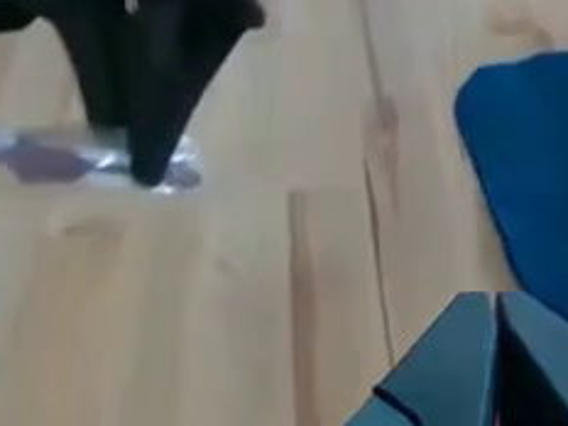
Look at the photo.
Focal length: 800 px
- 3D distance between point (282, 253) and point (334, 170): 6.2 cm
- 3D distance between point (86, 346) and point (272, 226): 10.7 cm
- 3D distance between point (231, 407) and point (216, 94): 21.1 cm
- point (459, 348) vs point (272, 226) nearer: point (459, 348)
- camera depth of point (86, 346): 40.4 cm
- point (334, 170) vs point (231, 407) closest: point (231, 407)
